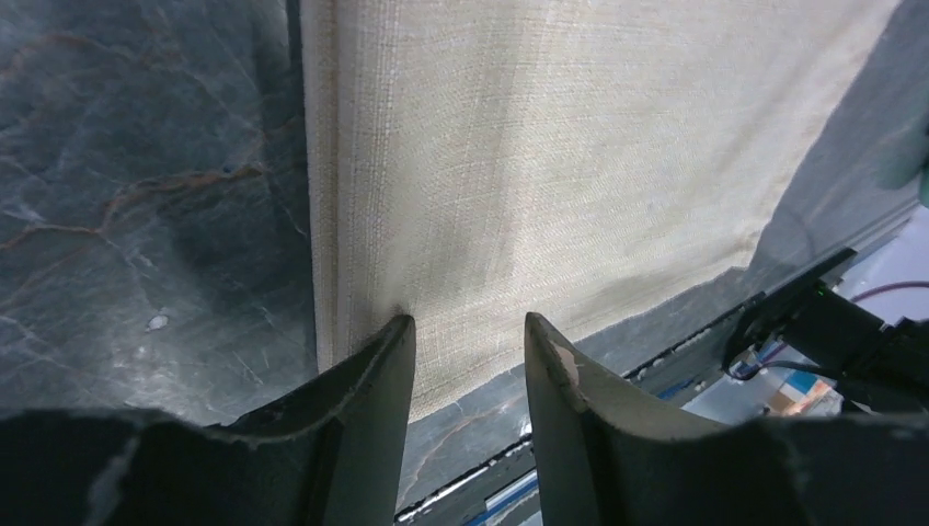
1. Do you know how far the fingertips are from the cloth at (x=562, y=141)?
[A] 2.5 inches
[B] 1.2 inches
[A] 2.5 inches
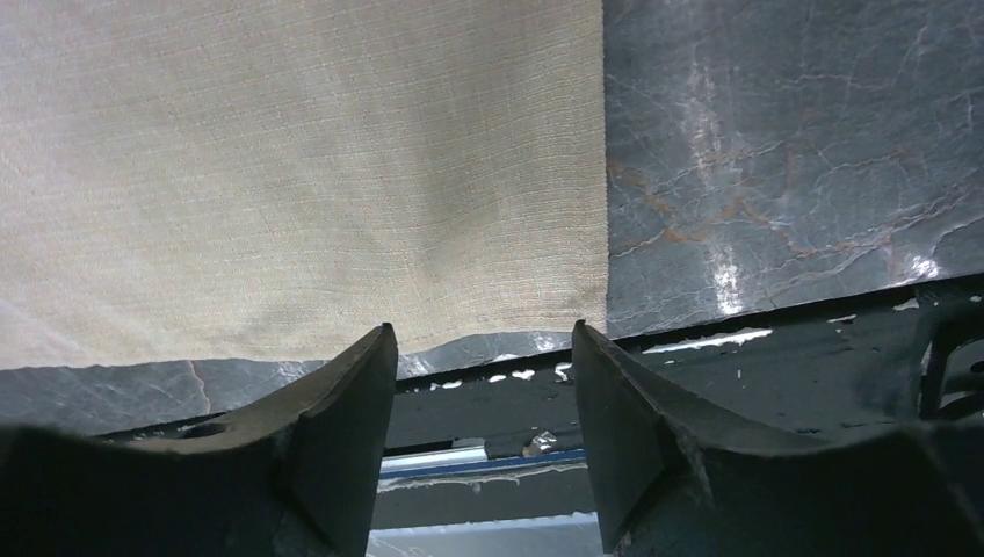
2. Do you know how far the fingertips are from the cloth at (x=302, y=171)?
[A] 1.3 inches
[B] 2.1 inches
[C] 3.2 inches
[C] 3.2 inches
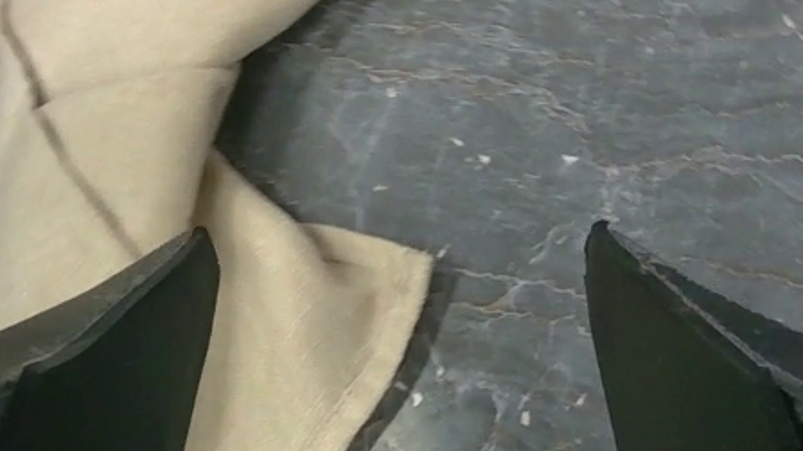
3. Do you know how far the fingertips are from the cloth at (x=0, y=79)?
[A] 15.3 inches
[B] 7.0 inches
[B] 7.0 inches
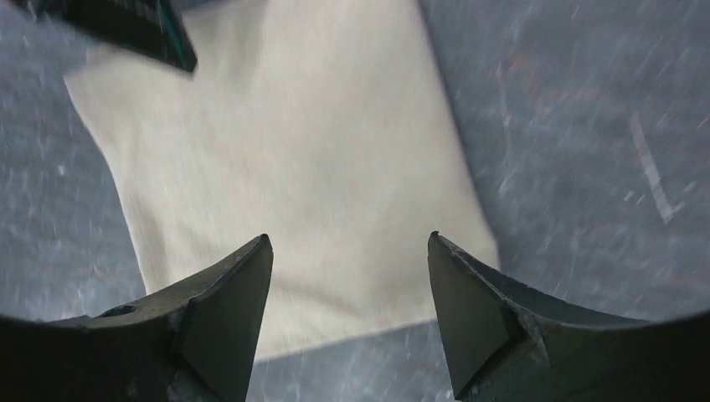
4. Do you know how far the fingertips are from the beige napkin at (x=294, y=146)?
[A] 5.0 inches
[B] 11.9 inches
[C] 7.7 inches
[A] 5.0 inches
